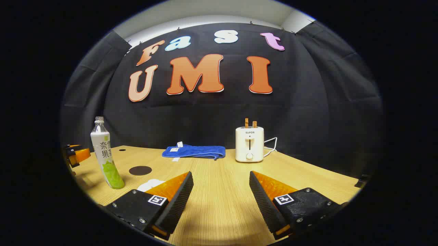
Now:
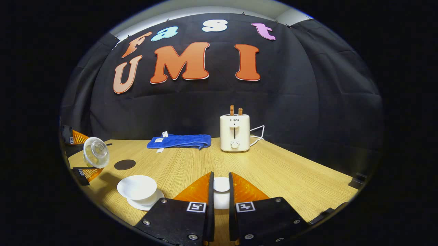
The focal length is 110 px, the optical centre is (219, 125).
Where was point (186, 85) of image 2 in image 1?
[202, 97]
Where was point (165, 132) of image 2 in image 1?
[180, 143]
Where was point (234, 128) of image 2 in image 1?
[249, 140]
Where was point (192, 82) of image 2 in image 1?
[208, 94]
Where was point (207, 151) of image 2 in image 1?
[222, 162]
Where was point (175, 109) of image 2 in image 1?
[191, 120]
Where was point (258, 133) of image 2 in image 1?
[271, 145]
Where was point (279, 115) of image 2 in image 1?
[290, 127]
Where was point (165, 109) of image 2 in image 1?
[181, 120]
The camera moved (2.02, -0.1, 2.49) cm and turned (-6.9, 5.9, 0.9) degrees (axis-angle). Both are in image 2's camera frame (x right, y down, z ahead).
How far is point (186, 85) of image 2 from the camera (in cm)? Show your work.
Same point in image 1: (202, 97)
Lens distortion: too large to triangulate
Estimated depth ≈ 59.4 cm
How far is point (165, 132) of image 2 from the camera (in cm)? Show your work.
Same point in image 1: (180, 143)
Lens distortion: small
Corrected for the turn = (180, 143) rotated by (6.9, -5.9, -0.9) degrees = (168, 131)
Disparity in x = 168 − 165 = 3 px, too small to triangulate
Estimated depth ≈ 65.7 cm
